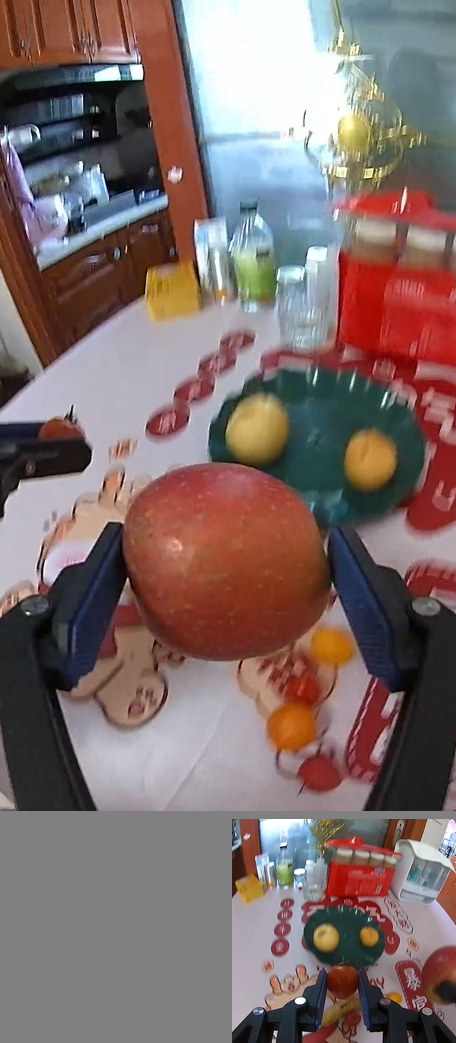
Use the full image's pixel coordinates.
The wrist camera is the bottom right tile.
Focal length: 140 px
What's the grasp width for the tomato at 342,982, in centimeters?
3.0
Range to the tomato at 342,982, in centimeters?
11.1
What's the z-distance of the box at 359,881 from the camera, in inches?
19.7
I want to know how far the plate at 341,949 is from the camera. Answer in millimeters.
387
